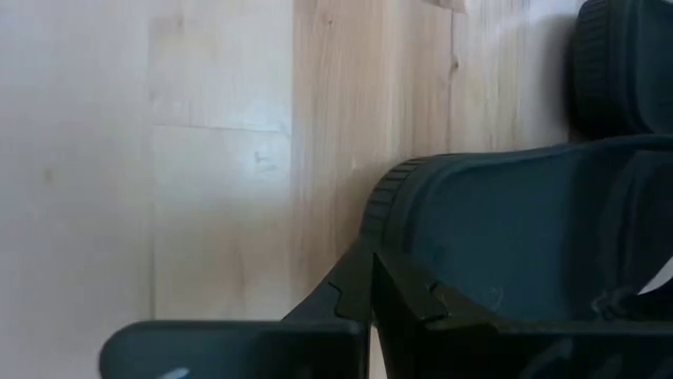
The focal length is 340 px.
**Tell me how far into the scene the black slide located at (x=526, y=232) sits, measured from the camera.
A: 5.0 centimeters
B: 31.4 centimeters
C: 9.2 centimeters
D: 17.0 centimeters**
D

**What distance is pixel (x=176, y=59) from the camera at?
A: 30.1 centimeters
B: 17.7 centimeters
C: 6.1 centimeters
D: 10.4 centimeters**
D

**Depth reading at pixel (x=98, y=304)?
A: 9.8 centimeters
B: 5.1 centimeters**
A

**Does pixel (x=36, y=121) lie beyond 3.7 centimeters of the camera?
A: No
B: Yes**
B

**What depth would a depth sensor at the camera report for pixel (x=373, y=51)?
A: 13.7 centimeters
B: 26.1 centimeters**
A

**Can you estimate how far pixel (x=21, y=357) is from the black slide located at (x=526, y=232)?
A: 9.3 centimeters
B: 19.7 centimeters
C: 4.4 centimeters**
B

